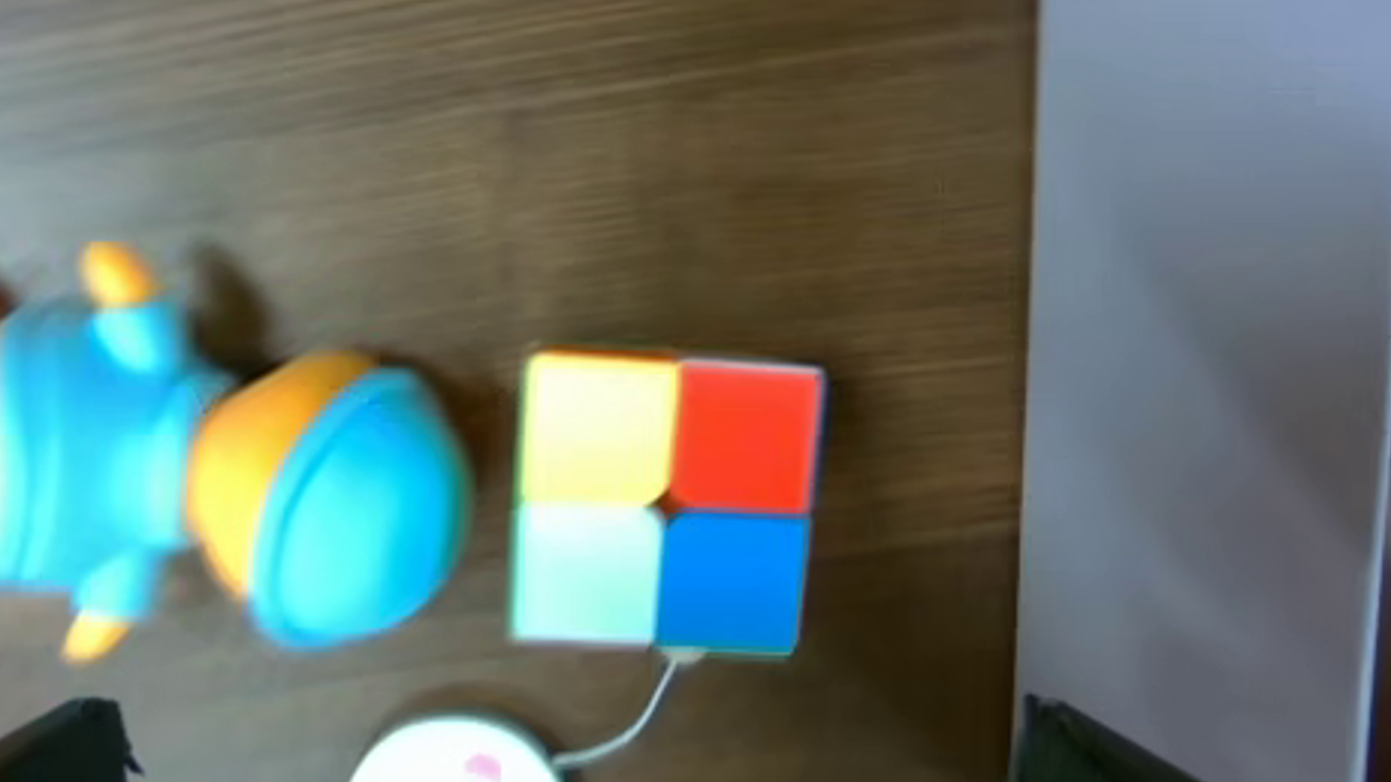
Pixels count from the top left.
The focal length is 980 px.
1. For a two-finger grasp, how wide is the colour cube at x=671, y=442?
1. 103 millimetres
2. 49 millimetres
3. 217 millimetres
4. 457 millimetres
2.
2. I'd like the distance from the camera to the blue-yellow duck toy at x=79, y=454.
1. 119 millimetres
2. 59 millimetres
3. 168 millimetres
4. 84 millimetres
3.
